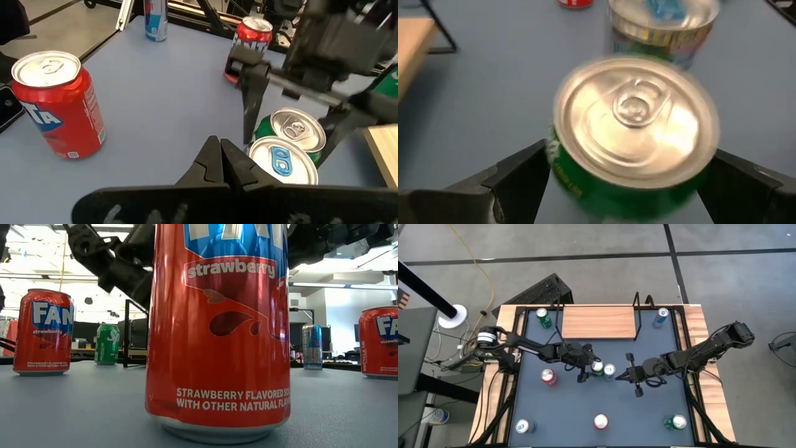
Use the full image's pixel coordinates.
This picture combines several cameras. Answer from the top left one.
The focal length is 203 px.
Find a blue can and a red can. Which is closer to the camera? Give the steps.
Blue can: pixel (283, 163), depth ≈ 14.7 cm
Red can: pixel (56, 102), depth ≈ 18.3 cm
Depths: 14.7 < 18.3
Closer: blue can
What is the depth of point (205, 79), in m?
0.422
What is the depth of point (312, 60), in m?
0.205
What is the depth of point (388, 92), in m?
0.423
